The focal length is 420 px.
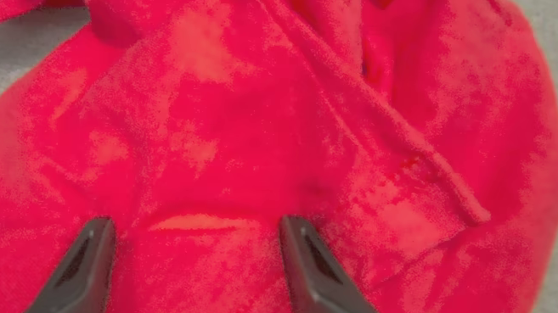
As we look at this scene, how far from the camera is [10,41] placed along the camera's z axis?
0.519 feet

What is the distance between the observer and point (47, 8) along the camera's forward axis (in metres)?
0.168

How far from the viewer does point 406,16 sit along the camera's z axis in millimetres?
134

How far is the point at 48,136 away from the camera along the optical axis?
114mm

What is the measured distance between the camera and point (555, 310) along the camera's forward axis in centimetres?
11.4

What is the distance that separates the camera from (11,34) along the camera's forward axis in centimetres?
16.1

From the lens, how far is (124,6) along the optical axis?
12.8 centimetres
